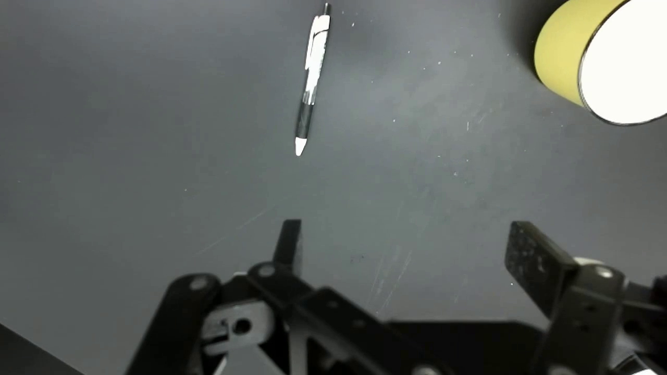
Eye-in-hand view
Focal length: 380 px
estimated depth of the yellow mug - 10 in
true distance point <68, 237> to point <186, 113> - 8 in
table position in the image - <417, 177>
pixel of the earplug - Not in this picture
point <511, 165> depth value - 16 in
